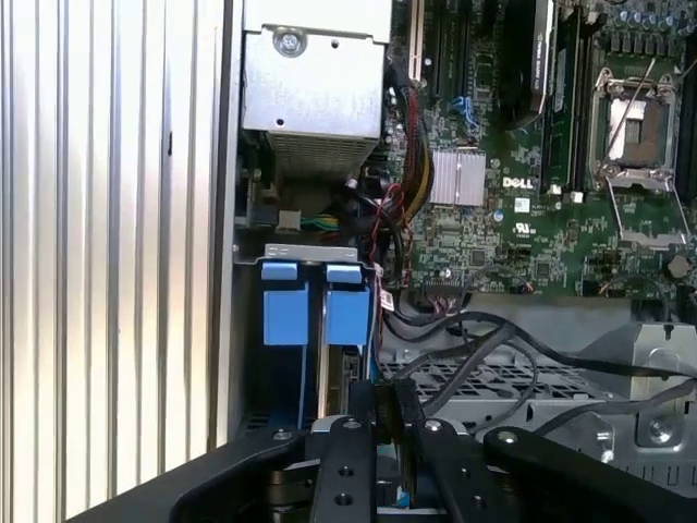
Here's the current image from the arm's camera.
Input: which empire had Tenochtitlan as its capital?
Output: Tenochtitlan was the capital of the Aztec Empire.
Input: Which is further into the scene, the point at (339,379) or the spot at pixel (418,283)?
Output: the spot at pixel (418,283)
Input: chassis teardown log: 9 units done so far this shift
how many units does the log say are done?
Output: 9 units
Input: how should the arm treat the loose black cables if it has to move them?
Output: Lift gently, don't snag or yank them.
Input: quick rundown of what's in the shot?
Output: An open Dell computer chassis with a green board, a silver metal box, bundled cables and two blue tabs, plus a ribbed metal surface and the black gripper.
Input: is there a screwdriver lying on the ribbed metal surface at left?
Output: No, nothing's lying there.
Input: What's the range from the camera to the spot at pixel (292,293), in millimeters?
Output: around 205mm
